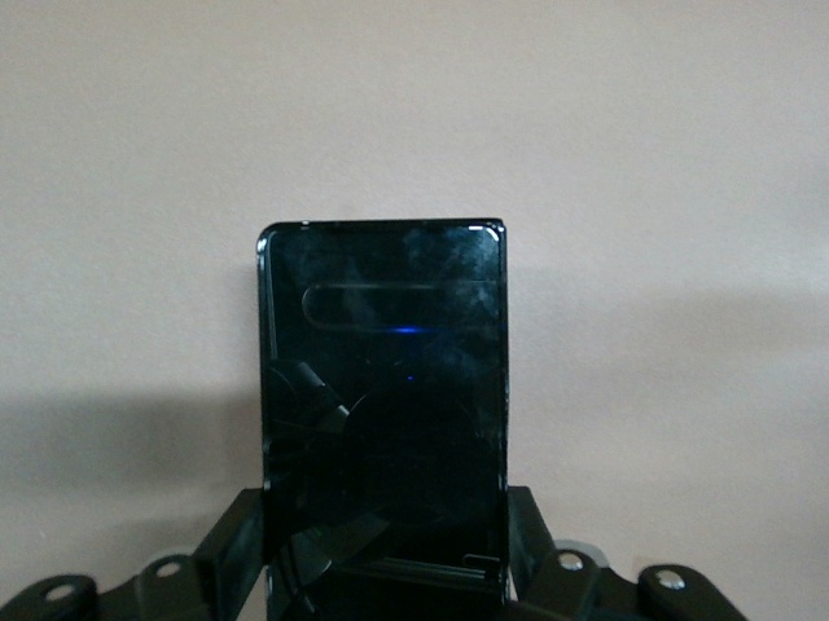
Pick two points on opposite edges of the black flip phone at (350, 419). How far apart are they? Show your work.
Actual size ≈ 6.7 cm
Endpoints: (264, 421), (506, 418)
Size in the image = √((506 - 264)² + (421 - 418)²) = 242 px
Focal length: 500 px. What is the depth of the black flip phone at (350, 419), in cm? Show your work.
Depth = focal length · actual size / size in the image = 500 · 6.7 / 242 = 13.8 cm
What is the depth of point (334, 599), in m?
0.140
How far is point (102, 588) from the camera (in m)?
0.167
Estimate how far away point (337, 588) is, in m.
0.140
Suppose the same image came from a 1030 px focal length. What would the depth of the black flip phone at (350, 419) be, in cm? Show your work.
Depth = focal length · actual size / size in the image = 1030 · 6.7 / 242 = 28.5 cm
